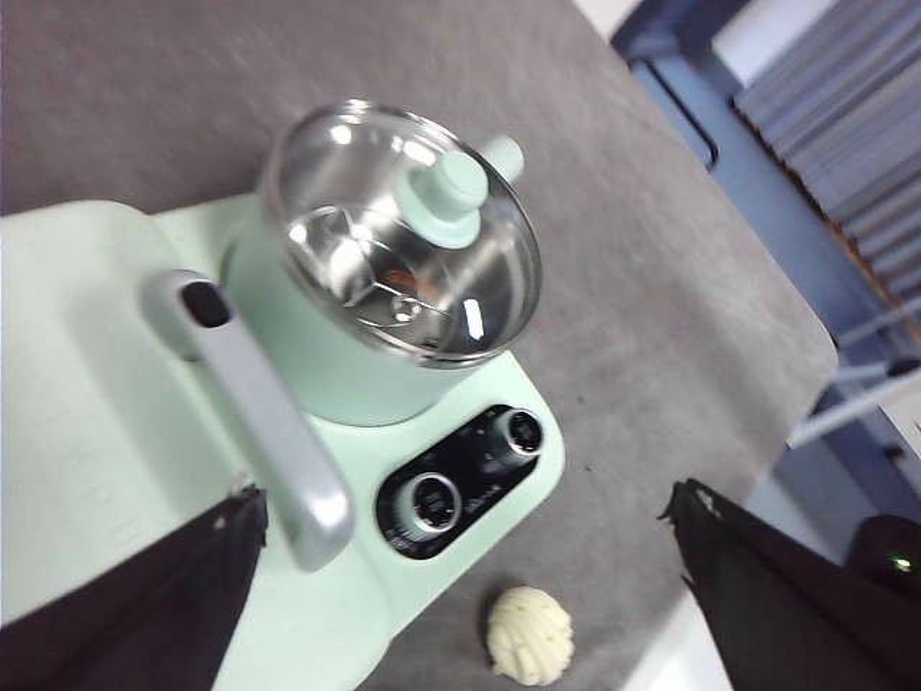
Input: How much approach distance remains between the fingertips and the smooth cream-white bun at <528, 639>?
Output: The smooth cream-white bun at <528, 639> is 20.3 centimetres ahead.
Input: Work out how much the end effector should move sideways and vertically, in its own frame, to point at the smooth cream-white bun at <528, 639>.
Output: To center the smooth cream-white bun at <528, 639> on the tool axis, the gripper moves 3.4 centimetres to the right and 23.3 centimetres down.
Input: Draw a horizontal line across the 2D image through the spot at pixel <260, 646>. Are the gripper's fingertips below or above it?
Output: In the 2D image, the gripper's fingertips are above the spot at pixel <260, 646>.
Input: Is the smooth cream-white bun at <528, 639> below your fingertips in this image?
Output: Yes.
